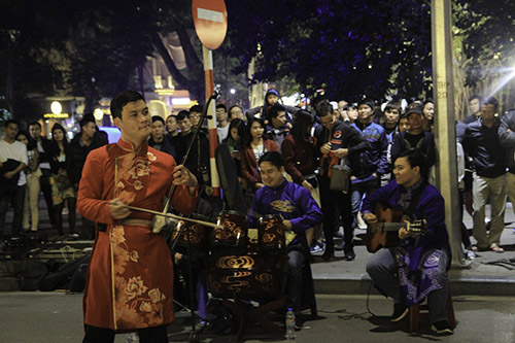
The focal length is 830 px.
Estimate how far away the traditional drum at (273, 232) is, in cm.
718.8
